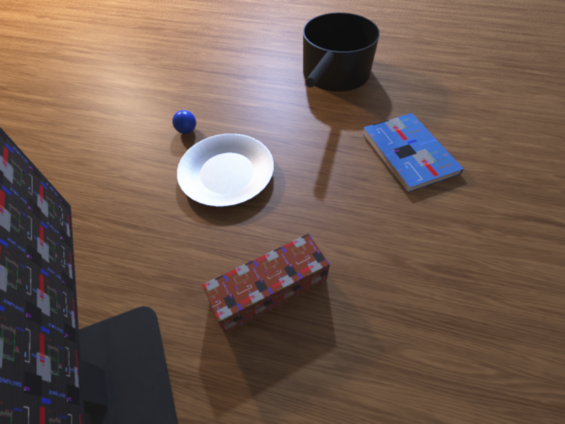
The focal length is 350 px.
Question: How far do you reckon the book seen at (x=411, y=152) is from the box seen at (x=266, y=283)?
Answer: 463 mm

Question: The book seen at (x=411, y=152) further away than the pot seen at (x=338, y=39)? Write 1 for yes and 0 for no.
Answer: 0

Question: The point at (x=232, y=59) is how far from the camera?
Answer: 1049 mm

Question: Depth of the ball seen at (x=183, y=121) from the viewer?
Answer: 821 mm

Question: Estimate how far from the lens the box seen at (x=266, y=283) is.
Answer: 562 mm

